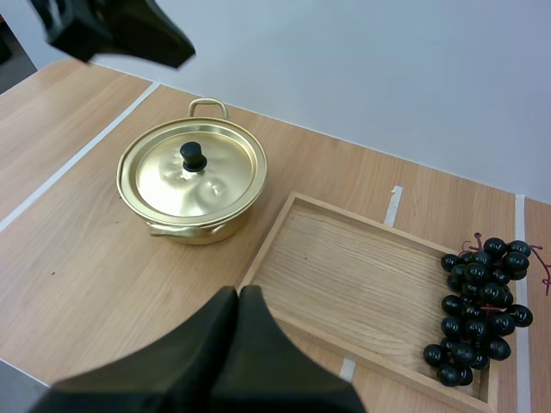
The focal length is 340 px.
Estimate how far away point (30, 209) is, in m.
0.432
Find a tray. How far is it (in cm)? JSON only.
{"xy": [344, 275], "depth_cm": 38.4}
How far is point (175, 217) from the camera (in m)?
0.343
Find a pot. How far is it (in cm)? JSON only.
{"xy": [191, 211], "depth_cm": 35.1}
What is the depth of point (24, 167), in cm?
47.5
